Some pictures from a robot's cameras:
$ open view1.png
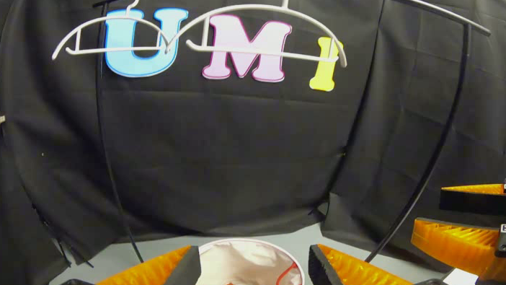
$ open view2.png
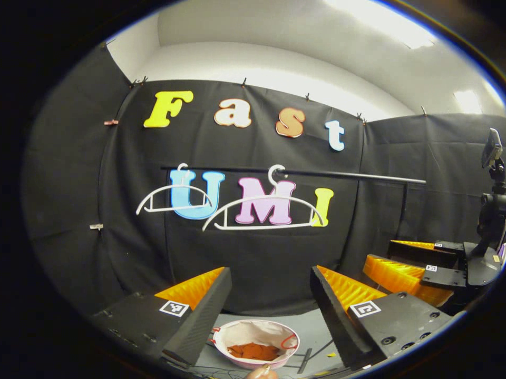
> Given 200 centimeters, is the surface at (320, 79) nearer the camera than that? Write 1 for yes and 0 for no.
1
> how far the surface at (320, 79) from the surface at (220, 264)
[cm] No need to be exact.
209
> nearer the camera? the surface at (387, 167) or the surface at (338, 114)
surface at (387, 167)
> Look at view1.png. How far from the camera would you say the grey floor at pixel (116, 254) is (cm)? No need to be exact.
107
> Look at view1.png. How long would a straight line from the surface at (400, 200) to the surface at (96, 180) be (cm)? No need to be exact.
159
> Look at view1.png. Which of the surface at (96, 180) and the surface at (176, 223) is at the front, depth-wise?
surface at (96, 180)
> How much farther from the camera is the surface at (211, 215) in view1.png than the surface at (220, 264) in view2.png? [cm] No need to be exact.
26
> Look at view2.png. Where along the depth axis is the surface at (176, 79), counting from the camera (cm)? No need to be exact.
89
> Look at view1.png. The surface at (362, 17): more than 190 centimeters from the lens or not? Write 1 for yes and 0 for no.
0
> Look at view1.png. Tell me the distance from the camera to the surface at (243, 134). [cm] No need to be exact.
104
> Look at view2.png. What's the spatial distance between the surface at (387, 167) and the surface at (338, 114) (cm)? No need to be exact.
62
